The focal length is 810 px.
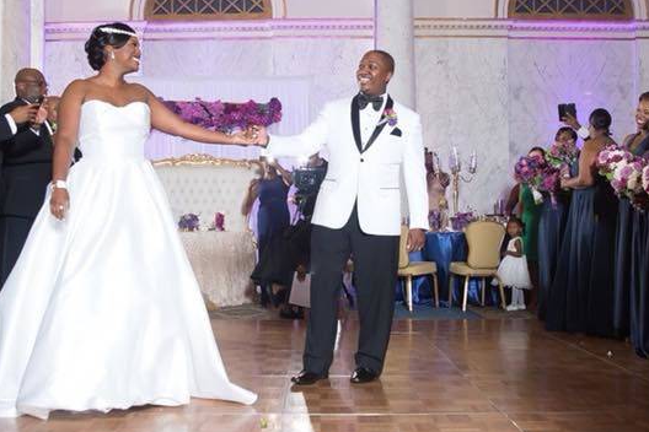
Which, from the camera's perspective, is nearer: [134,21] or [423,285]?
[423,285]

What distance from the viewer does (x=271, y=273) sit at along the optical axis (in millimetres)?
8065

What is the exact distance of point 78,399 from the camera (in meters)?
3.54

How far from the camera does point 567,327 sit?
22.7 feet

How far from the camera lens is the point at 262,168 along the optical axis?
29.4 feet

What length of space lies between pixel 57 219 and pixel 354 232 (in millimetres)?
1602

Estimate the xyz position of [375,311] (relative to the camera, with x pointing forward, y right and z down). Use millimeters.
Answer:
(4598, 287, 537)

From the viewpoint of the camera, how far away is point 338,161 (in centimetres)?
454

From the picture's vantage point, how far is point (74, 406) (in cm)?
352

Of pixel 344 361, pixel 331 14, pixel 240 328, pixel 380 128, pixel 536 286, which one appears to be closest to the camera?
pixel 380 128

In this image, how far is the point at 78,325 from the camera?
3598 mm

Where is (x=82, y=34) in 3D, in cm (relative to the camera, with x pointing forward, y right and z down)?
(1194, -357, -268)

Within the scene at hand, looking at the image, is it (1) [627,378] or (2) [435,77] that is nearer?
(1) [627,378]

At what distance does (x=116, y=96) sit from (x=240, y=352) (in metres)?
2.32

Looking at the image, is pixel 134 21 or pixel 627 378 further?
pixel 134 21

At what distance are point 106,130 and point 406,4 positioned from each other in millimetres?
8081

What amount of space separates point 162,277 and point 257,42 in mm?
8639

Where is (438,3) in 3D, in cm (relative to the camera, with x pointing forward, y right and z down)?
(1195, 167, -313)

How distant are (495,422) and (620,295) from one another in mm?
2983

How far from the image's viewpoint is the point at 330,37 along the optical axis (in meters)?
11.9

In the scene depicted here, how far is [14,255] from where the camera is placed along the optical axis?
5.20 metres

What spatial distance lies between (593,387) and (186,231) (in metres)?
5.24

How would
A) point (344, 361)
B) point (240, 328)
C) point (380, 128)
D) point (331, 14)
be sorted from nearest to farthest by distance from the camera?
point (380, 128), point (344, 361), point (240, 328), point (331, 14)
